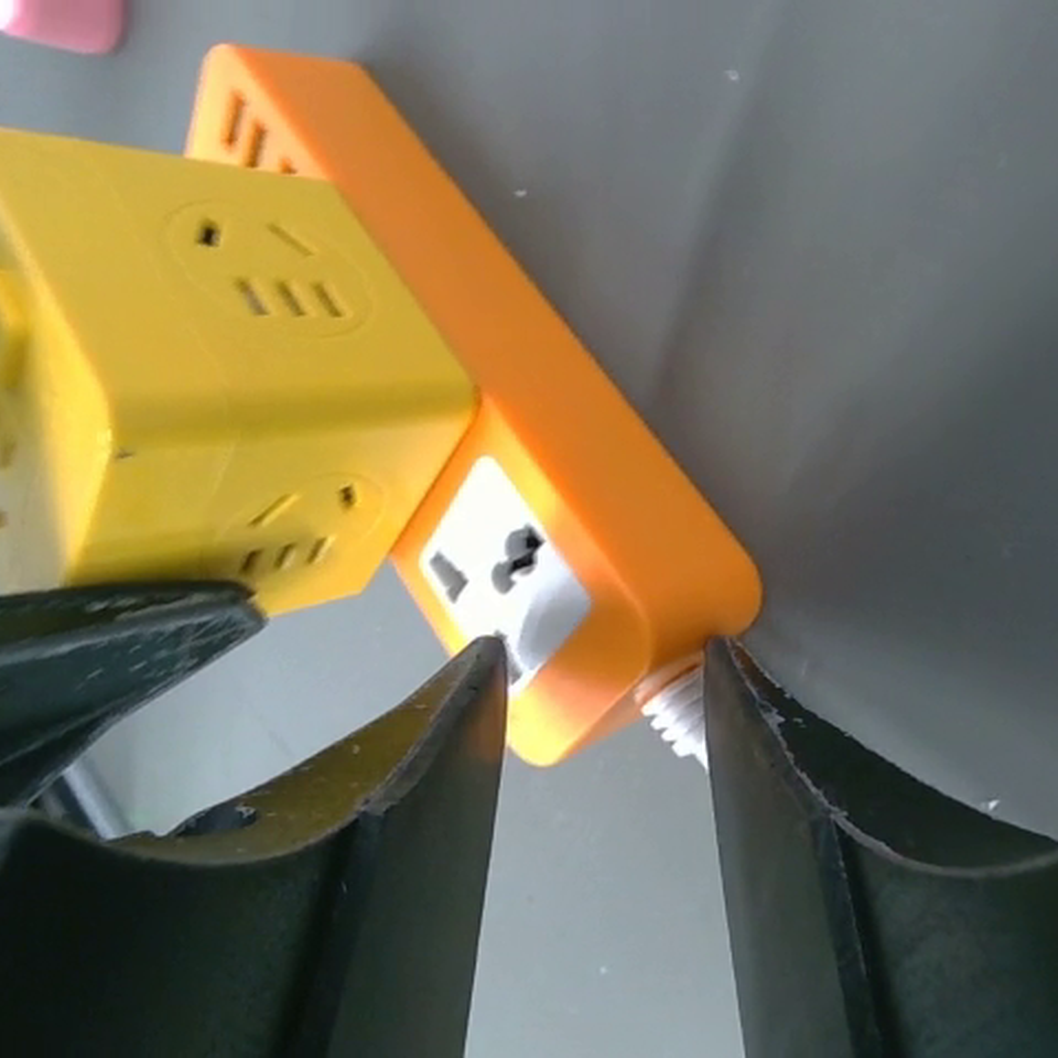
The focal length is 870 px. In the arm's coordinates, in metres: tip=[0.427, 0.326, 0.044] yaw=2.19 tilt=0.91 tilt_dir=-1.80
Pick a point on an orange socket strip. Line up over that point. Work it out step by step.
Orange socket strip: at (642, 571)
Where the gripper would land: (604, 653)
Offset right in the picture: about 0.009 m
Offset up in the picture: about 0.016 m
Picture right, in the arm's axes = (cos(yaw), sin(yaw)) = (cos(2.19), sin(2.19)) = (-0.580, 0.814)
Picture up, in the arm's axes = (-sin(yaw), cos(yaw)) = (-0.814, -0.580)
Move = offset right * picture right + offset up * picture up = 0.009 * (-0.580, 0.814) + 0.016 * (-0.814, -0.580) = (-0.018, -0.002) m
New position = tip + move = (0.427, 0.326) + (-0.018, -0.002) = (0.409, 0.324) m
Length of the move = sqrt((-0.018)^2 + (-0.002)^2) = 0.018 m
Already lined up (within 0.02 m)? 0.018 < 0.02, so yes
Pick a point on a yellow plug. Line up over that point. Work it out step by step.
Yellow plug: at (188, 375)
Where the gripper would land: (604, 653)
Offset right in the picture: about -0.025 m
Offset up in the picture: about 0.047 m
Picture right, in the arm's axes = (cos(yaw), sin(yaw)) = (cos(2.19), sin(2.19)) = (-0.580, 0.814)
Picture up, in the arm's axes = (-sin(yaw), cos(yaw)) = (-0.814, -0.580)
Move = offset right * picture right + offset up * picture up = -0.025 * (-0.580, 0.814) + 0.047 * (-0.814, -0.580) = (-0.024, -0.048) m
New position = tip + move = (0.427, 0.326) + (-0.024, -0.048) = (0.403, 0.278) m
Length of the move = sqrt((-0.024)^2 + (-0.048)^2) = 0.054 m
Already lined up (within 0.02 m)? 0.054 >= 0.02, so no
